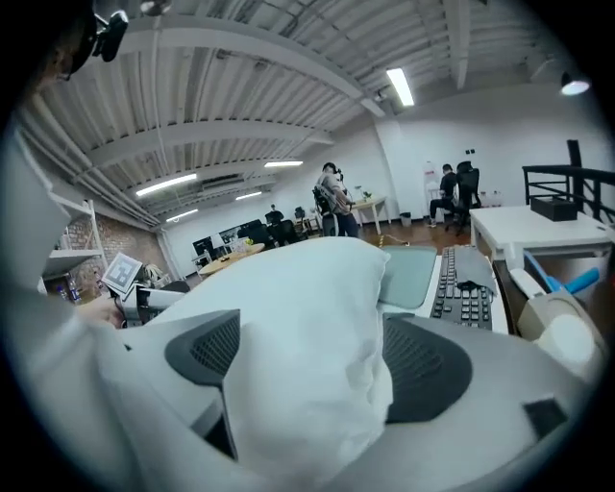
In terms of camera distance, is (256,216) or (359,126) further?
(256,216)

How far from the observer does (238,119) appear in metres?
2.06

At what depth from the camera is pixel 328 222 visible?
2088mm

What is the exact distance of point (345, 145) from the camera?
3.75 metres

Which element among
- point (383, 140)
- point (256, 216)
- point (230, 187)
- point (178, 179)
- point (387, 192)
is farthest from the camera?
point (256, 216)

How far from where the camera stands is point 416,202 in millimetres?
2987

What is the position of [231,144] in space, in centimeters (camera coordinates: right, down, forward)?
(-175.7, -229.3, 279.6)

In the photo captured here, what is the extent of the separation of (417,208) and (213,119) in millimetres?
4660

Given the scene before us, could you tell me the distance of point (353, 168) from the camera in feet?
12.83

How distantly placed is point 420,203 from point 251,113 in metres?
4.12

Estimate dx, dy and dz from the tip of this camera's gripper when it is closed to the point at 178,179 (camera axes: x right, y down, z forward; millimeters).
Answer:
(-2406, -1251, 1973)

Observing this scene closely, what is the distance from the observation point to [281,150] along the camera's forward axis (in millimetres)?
4121

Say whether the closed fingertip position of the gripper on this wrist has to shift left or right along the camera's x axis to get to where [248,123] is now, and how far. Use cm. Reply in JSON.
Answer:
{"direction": "left", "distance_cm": 109.9}

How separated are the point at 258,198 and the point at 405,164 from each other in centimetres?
521.1

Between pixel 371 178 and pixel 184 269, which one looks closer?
pixel 371 178

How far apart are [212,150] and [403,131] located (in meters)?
4.44

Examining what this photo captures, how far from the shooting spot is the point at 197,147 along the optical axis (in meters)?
2.29

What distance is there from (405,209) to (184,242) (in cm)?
762.7

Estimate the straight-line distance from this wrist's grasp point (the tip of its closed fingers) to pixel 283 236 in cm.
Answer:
243.2

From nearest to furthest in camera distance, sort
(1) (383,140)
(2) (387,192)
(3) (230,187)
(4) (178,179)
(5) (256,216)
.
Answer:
1. (4) (178,179)
2. (1) (383,140)
3. (2) (387,192)
4. (3) (230,187)
5. (5) (256,216)

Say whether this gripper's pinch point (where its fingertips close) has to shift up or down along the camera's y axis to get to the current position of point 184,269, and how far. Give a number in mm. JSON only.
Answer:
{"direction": "down", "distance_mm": 1070}

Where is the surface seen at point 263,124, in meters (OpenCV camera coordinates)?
(-0.864, -2.402, 2.410)

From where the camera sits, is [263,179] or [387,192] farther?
[263,179]

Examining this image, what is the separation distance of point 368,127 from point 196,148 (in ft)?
13.74

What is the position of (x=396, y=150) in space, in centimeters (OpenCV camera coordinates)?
(215.0, -221.0, 280.7)

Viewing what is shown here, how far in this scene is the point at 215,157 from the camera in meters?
3.02

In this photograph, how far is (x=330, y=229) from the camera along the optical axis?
6.904ft
